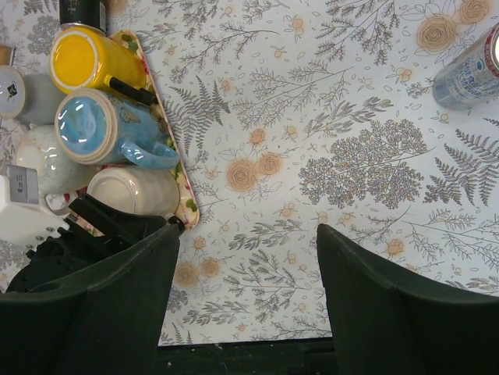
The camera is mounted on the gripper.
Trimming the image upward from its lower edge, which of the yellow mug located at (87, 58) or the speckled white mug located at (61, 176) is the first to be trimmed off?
the speckled white mug
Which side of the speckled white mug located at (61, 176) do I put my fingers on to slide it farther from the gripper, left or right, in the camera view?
right
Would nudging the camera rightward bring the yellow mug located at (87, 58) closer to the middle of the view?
no
